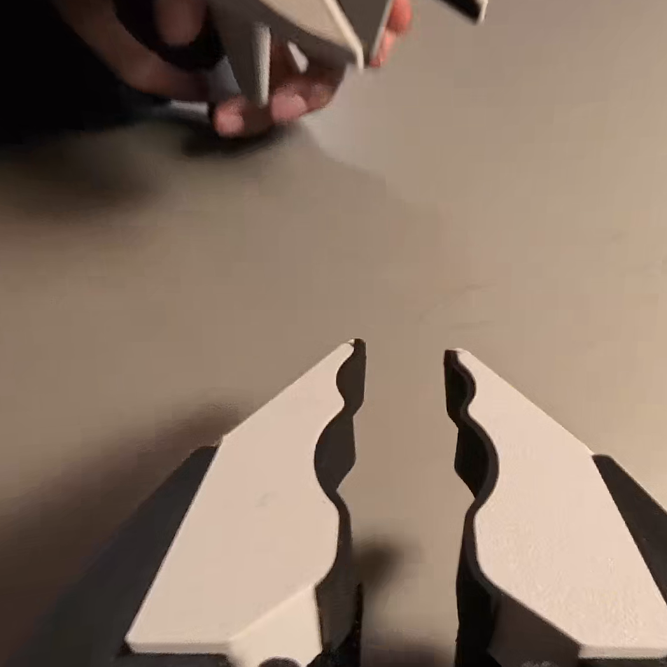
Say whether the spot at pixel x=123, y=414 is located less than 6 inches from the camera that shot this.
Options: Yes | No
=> No
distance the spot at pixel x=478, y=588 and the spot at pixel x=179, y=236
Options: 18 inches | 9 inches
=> 9 inches
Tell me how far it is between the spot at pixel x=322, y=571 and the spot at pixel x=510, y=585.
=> 1 inch
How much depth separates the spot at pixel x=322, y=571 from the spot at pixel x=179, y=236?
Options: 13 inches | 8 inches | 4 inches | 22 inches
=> 8 inches
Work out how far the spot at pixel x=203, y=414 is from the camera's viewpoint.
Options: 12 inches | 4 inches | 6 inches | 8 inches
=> 8 inches
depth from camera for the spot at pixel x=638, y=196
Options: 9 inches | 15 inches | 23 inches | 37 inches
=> 9 inches
